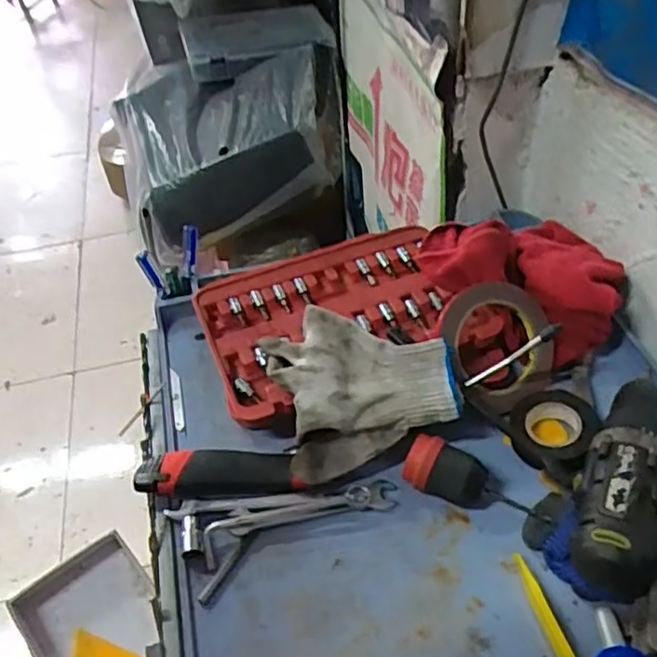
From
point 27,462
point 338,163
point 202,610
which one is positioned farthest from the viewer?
point 27,462

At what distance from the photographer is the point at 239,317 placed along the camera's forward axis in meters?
0.652

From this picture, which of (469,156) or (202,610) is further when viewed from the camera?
(469,156)

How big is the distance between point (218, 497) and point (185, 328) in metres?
0.227

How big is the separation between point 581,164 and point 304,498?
42.3 cm

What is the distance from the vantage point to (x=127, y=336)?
6.889 ft

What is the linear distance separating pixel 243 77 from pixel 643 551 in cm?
145.7

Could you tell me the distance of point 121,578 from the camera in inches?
49.49

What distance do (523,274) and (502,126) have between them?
22.2cm

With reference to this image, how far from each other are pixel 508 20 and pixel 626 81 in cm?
12.9

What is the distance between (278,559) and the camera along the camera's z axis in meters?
0.504

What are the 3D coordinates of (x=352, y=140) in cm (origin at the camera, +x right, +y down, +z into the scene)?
(4.6, -36.3, 129.7)

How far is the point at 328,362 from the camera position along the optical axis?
53.9 cm

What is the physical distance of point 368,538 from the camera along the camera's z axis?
20.29 inches

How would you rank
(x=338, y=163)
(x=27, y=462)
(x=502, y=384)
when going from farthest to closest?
(x=27, y=462) → (x=338, y=163) → (x=502, y=384)

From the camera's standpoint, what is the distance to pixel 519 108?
2.467 feet

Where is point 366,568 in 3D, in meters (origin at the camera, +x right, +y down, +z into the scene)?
(0.028, 0.178, 0.497)

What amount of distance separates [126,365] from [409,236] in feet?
4.742

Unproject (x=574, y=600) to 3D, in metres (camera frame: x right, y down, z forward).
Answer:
(0.174, 0.192, 0.473)

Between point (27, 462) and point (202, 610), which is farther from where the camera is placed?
point (27, 462)

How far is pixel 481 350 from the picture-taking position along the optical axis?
1.984 feet

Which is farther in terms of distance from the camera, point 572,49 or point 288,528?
point 572,49

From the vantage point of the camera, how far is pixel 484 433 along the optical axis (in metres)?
0.577
